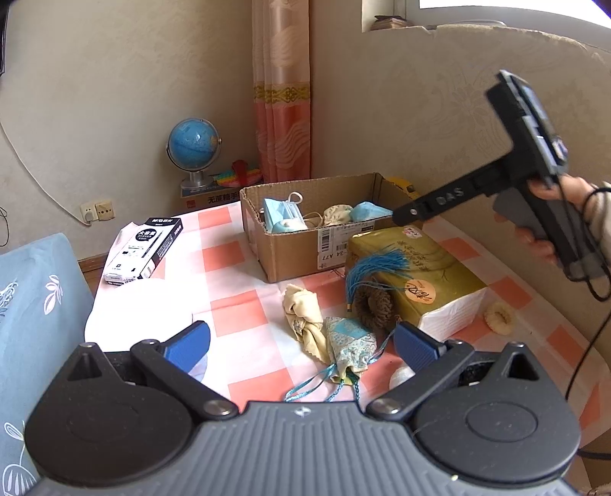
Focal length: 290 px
deeper of the spot at (335,184) and the spot at (397,167) = spot at (397,167)
distance from the spot at (414,118) to the spot at (364,140) (inches) = 7.4
deeper object, the spot at (206,403) vs the spot at (383,383) = spot at (383,383)
closest between the spot at (364,140) and the spot at (419,295) = spot at (419,295)
